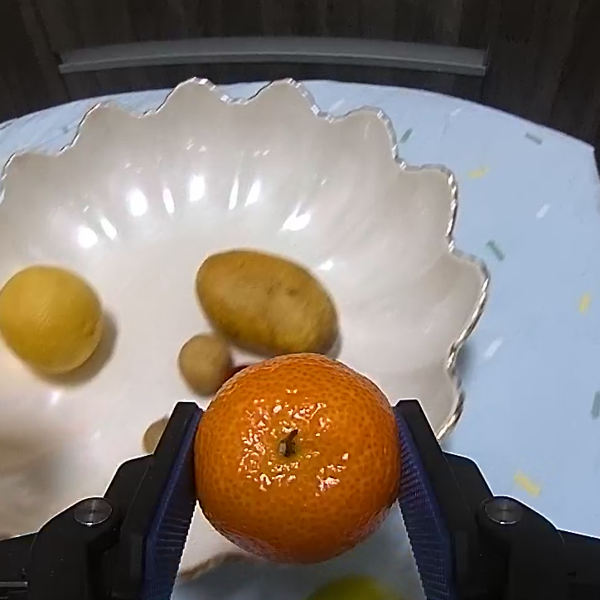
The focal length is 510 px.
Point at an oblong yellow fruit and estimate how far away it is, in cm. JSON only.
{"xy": [263, 302], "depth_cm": 23.9}
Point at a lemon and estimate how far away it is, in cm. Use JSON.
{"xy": [46, 309], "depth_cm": 22.5}
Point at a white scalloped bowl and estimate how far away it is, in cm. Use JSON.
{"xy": [129, 208], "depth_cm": 31.2}
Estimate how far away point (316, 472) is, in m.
0.09
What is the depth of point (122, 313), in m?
0.28
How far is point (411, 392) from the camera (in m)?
0.21
